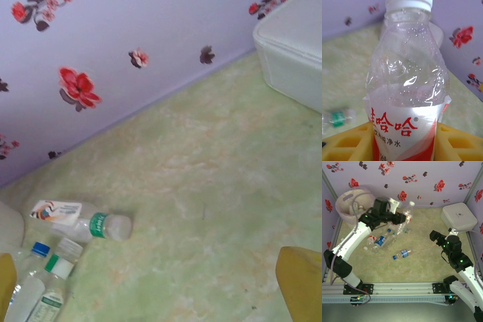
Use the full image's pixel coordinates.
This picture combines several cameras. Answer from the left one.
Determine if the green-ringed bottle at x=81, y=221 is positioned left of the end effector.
Yes.
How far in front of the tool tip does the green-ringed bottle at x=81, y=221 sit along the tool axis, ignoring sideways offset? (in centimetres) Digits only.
28.2
